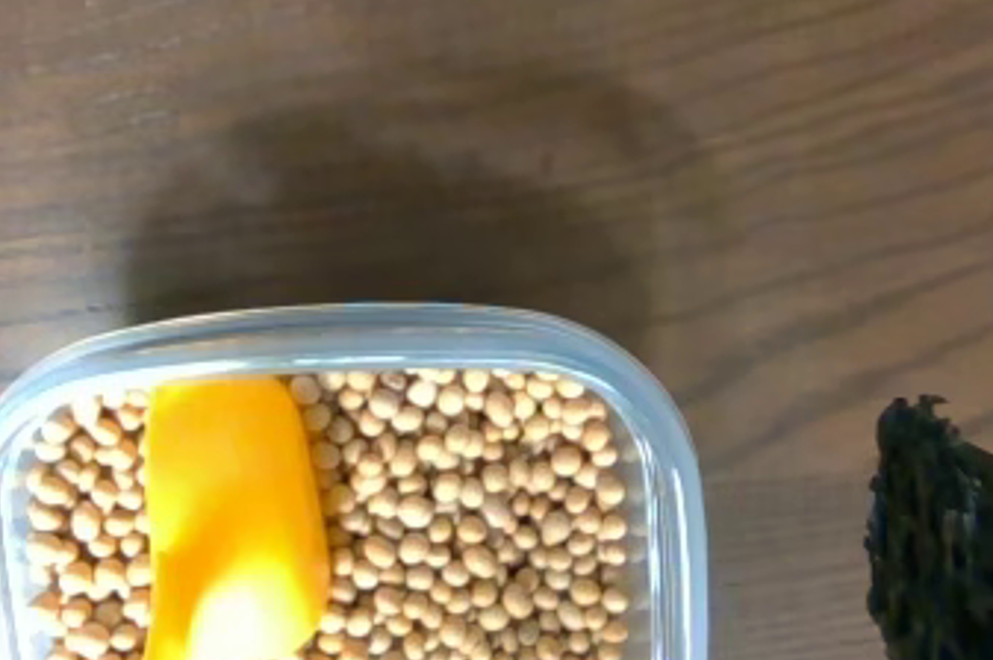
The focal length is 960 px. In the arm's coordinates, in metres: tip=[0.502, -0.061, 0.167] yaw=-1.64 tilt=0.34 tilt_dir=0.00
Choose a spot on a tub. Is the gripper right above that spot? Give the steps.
Tub: pixel (343, 331)
Spot straight below the gripper: (374, 314)
Gap right in the image ~ -0.007 m
Gap up in the image ~ -0.003 m
Image right, in the arm's axes = (cos(yaw), sin(yaw)) = (cos(-1.64), sin(-1.64)) = (-0.069, -0.998)
Image up, in the arm's axes = (-sin(yaw), cos(yaw)) = (0.998, -0.069)
Move = gap right * image right + gap up * image up = -0.007 * (-0.069, -0.998) + (-0.003) * (0.998, -0.069) = (-0.003, 0.007) m
Target = tip + move = (0.502, -0.061) + (-0.003, 0.007) = (0.499, -0.054) m
Distance to move = sqrt((-0.003)**2 + 0.007**2) = 0.008 m
Lined up (within 0.02 m)? 0.008 < 0.02, so yes
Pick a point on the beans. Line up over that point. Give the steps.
Beans: pixel (490, 534)
Spot straight below the gripper: (374, 314)
Gap right in the image ~ 0.027 m
Gap up in the image ~ -0.055 m
Image right, in the arm's axes = (cos(yaw), sin(yaw)) = (cos(-1.64), sin(-1.64)) = (-0.069, -0.998)
Image up, in the arm's axes = (-sin(yaw), cos(yaw)) = (0.998, -0.069)
Move = gap right * image right + gap up * image up = 0.027 * (-0.069, -0.998) + (-0.055) * (0.998, -0.069) = (-0.057, -0.023) m
Target = tip + move = (0.502, -0.061) + (-0.057, -0.023) = (0.445, -0.084) m
Distance to move = sqrt((-0.057)**2 + (-0.023)**2) = 0.061 m
Lined up already (within 0.02 m)? 0.061 >= 0.02, so no
